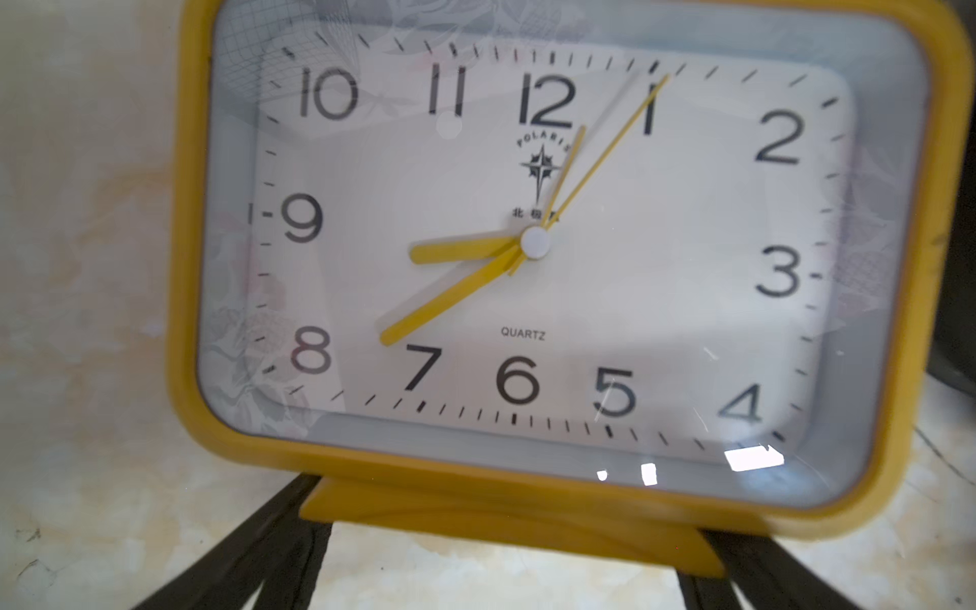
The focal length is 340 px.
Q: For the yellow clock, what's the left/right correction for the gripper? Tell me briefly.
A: About 1.6 cm right, I think.
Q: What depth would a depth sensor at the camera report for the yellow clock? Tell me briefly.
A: Maybe 8.0 cm.
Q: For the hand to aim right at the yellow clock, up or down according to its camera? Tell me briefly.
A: It has to go up to point at the yellow clock.
